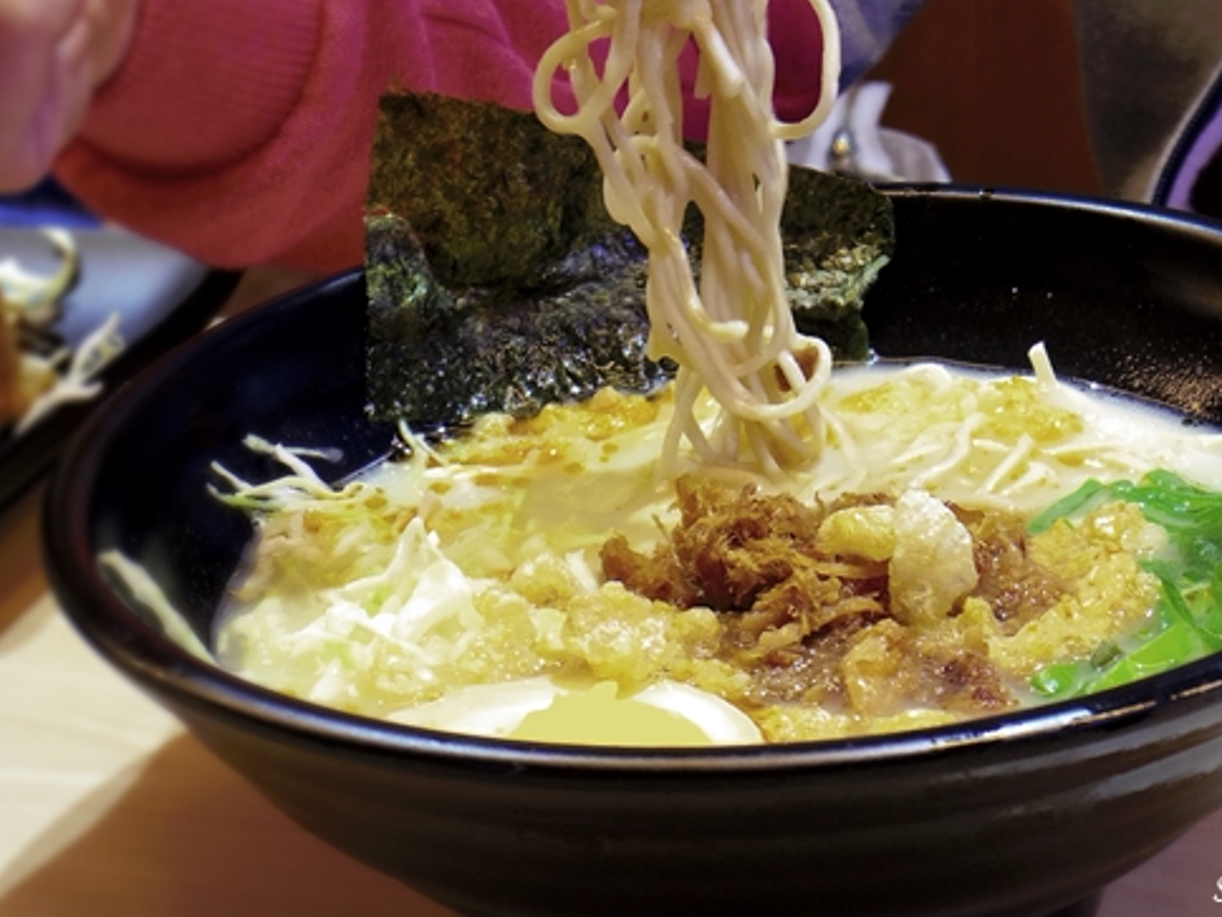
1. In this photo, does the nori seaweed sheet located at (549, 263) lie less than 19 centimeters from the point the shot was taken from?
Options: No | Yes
No
